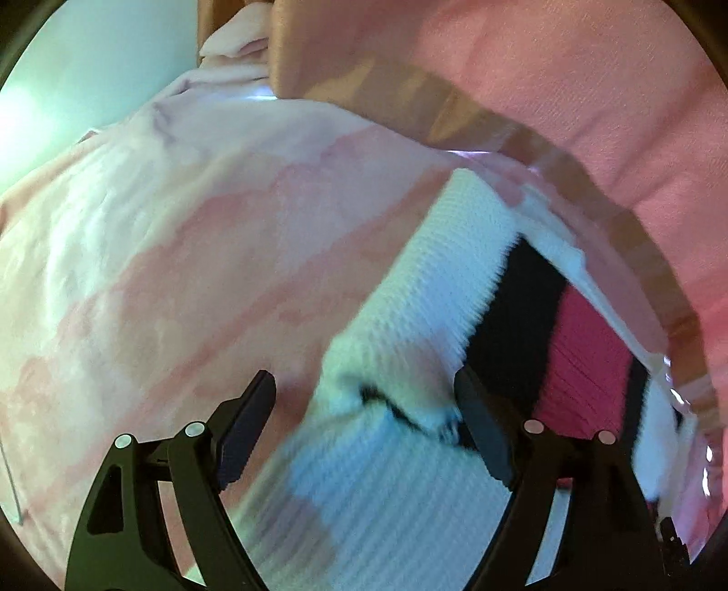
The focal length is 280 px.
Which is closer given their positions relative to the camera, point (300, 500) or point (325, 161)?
point (300, 500)

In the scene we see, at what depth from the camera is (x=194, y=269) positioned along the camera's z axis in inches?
5.43

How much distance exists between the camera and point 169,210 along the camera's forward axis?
5.86 inches

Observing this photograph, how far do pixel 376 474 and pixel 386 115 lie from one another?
0.28 metres

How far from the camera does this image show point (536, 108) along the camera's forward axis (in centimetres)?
16.2

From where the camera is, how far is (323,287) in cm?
15.0

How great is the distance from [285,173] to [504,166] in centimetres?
22.1

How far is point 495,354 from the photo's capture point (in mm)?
137

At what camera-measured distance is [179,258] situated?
0.14 metres

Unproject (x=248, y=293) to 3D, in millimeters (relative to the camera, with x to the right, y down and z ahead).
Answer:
(-59, -3, 139)

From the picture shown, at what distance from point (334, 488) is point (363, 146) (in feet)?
0.76

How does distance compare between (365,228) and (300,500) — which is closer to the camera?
(300,500)

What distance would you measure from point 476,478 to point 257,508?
0.355 ft

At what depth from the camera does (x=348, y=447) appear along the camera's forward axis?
11.1 cm

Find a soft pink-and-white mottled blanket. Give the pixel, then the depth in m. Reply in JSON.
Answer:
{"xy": [159, 255], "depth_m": 0.137}

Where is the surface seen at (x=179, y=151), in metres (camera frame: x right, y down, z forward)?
(-0.147, -0.119, 0.169)

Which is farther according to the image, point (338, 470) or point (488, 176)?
point (488, 176)

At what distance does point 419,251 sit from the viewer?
0.14m
